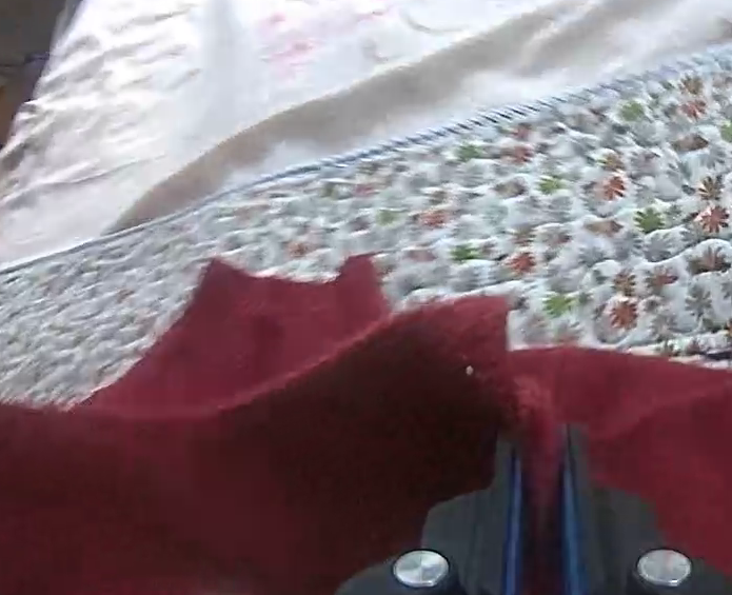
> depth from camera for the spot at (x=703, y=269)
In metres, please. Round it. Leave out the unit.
0.24
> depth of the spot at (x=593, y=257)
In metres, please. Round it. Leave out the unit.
0.29
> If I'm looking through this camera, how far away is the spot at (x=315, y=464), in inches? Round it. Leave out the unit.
6
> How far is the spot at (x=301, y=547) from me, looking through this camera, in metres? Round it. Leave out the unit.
0.16
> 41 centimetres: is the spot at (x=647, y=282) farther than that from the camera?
nope
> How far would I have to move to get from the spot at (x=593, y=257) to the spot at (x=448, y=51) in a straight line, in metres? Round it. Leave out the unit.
0.19
